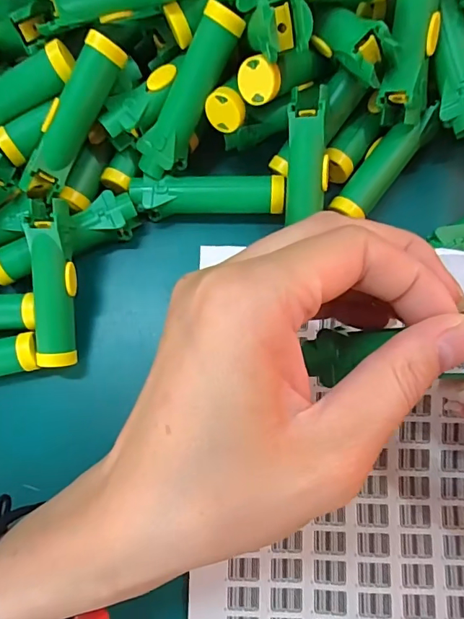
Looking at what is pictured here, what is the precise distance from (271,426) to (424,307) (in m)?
0.07

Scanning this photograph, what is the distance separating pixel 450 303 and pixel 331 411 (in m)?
0.05

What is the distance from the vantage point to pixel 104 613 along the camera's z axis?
164 mm

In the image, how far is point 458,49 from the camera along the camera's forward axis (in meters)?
0.22

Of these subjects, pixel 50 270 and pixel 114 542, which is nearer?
pixel 114 542

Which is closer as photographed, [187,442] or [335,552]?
[187,442]

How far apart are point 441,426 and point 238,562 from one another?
0.12 metres

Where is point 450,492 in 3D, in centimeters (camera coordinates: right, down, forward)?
(10.4, 8.7, 21.1)

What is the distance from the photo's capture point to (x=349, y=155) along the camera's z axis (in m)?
0.24

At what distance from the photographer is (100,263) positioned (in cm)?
25.8

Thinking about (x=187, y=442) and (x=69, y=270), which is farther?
(x=69, y=270)

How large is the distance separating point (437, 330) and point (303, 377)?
0.138 ft

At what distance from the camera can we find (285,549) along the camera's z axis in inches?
8.10

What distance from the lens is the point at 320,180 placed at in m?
0.22

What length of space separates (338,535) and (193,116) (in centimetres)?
21.4

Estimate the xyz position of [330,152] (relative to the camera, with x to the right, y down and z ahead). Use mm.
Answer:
(51, -81, 239)

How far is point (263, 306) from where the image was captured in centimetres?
11.2

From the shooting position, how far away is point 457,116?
22.2 cm

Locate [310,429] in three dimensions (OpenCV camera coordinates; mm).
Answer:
(21, 32, 117)

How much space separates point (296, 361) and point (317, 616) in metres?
0.15

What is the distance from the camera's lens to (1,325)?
0.24m
